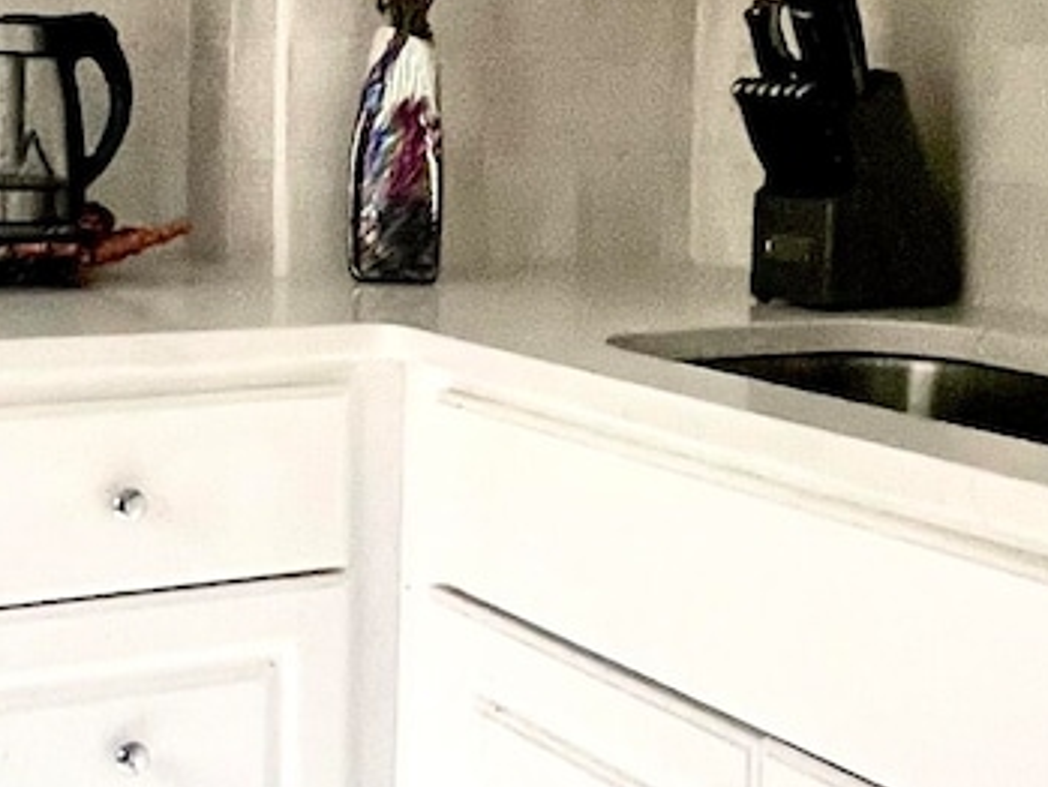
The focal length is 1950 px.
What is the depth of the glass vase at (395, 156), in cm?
191.5
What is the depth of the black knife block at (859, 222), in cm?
183.3
